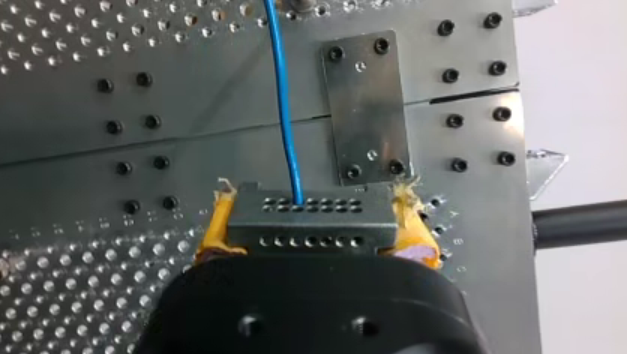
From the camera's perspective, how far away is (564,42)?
0.34 metres

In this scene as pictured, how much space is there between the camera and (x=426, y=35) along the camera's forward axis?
1.073 feet

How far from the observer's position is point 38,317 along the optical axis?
0.38m

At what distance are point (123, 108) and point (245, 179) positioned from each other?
109 mm

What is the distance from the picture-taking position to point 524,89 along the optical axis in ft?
1.13

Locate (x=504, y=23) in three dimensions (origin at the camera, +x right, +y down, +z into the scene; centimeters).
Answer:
(13.4, -10.7, 32.0)

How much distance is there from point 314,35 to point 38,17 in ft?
0.72

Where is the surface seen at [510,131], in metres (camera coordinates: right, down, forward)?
(0.142, -0.033, 0.328)

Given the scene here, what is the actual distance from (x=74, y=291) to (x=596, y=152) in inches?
16.87

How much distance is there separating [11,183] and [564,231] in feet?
1.45

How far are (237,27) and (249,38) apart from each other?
12 mm

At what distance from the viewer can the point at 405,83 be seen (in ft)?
1.09

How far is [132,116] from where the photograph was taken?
355mm

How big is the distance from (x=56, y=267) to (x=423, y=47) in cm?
33.6

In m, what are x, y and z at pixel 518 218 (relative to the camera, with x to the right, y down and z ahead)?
(0.152, 0.031, 0.335)

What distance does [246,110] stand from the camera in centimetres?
35.1

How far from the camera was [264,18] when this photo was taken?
1.110 ft

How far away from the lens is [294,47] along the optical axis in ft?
1.12
